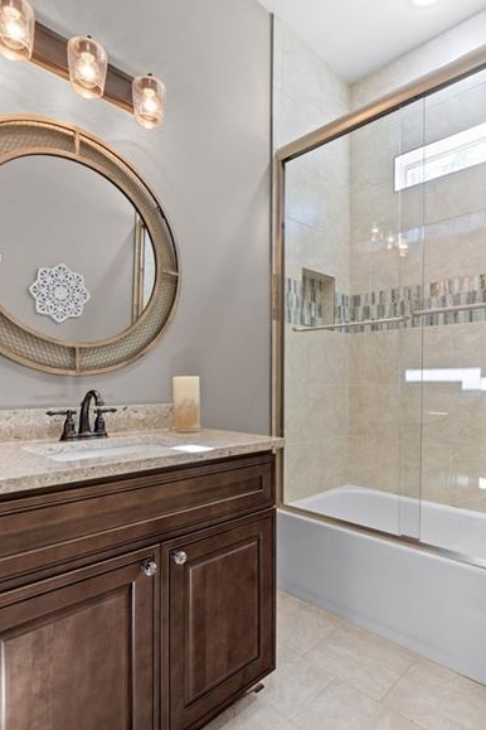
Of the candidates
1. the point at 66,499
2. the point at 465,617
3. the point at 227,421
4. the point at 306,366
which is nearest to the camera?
the point at 66,499

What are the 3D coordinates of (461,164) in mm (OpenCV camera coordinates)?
(1148, -1050, 2240)

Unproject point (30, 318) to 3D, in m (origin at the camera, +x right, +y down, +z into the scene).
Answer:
(-0.68, -0.15, 1.45)

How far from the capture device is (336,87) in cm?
281

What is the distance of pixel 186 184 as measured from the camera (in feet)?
6.29

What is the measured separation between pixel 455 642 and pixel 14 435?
5.51 ft

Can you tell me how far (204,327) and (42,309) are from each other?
0.70m

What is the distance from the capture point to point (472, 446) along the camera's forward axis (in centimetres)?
222

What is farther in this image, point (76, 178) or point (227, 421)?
point (227, 421)

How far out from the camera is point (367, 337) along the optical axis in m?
2.59

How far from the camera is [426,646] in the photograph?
1.64 m

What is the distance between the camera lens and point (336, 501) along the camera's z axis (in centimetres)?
247

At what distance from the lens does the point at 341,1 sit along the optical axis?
228 centimetres

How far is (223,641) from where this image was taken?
1.25 metres

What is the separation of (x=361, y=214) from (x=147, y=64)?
4.62ft

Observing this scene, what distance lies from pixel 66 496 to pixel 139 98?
149 cm

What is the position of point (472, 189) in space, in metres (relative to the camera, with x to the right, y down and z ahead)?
(1.21, -0.92, 2.25)

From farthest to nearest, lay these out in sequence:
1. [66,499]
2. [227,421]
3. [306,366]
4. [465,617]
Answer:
[306,366], [227,421], [465,617], [66,499]

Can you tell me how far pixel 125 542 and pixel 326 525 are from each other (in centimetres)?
123

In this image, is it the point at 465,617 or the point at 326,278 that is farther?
the point at 326,278

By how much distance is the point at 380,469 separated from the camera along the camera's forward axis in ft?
8.19

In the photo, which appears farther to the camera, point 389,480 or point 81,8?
point 389,480

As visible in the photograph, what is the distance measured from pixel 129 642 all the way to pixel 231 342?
1.33m
